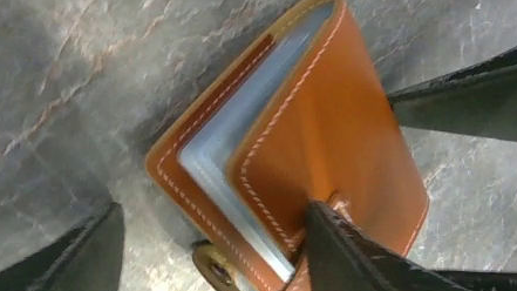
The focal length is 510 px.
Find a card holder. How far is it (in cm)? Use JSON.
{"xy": [319, 149], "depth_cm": 15.1}
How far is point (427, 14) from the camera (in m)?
0.197
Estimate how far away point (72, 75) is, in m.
0.132
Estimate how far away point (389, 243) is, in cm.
18.8
